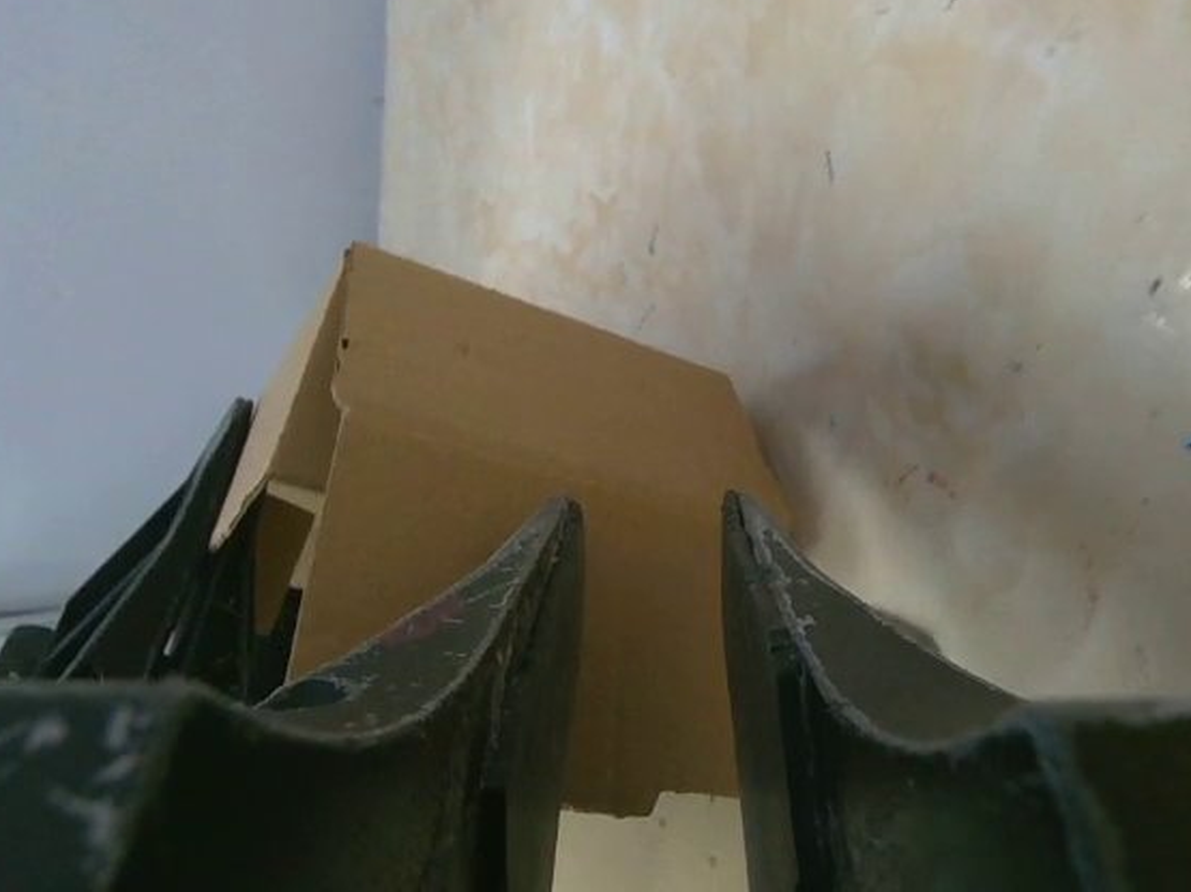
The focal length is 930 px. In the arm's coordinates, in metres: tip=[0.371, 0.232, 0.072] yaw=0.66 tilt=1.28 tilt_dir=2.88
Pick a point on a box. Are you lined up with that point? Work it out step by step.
Box: at (458, 408)
Spot straight below the gripper: (931, 492)
Gap right in the image ≈ -0.030 m
Gap up in the image ≈ 0.015 m
Image right, in the arm's axes = (cos(yaw), sin(yaw)) = (cos(0.66), sin(0.66)) = (0.790, 0.613)
Image up, in the arm's axes = (-sin(yaw), cos(yaw)) = (-0.613, 0.790)
Move = gap right * image right + gap up * image up = -0.030 * (0.790, 0.613) + 0.015 * (-0.613, 0.790) = (-0.033, -0.007) m
Goal = tip + move = (0.371, 0.232) + (-0.033, -0.007) = (0.338, 0.225) m
Distance to move = sqrt((-0.033)^2 + (-0.007)^2) = 0.034 m
Lined up (within 0.02 m)? 0.034 >= 0.02, so no
